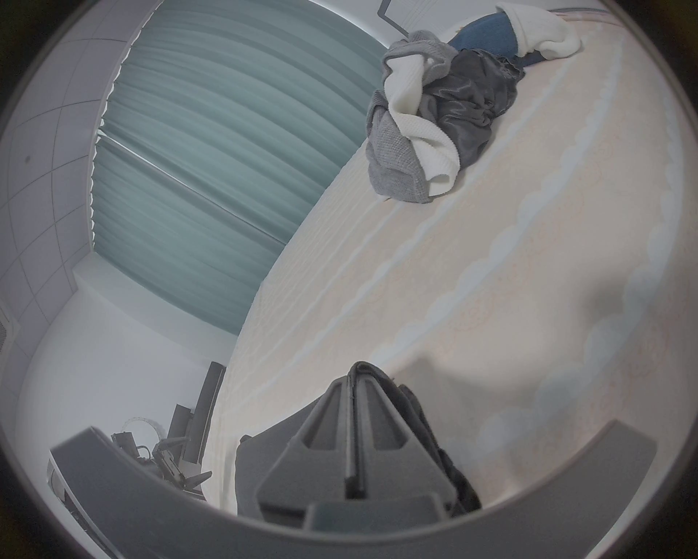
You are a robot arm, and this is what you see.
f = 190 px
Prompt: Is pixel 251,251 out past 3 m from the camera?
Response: no

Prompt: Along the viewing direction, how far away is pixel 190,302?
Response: 1.89 m

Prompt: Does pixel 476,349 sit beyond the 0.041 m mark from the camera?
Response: yes

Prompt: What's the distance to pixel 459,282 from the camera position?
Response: 0.11 m

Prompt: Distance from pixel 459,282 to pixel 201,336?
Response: 2.79 m

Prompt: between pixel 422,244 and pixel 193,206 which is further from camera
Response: pixel 193,206

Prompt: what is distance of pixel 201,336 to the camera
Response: 1.98 m

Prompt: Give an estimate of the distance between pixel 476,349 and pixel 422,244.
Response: 0.10 m

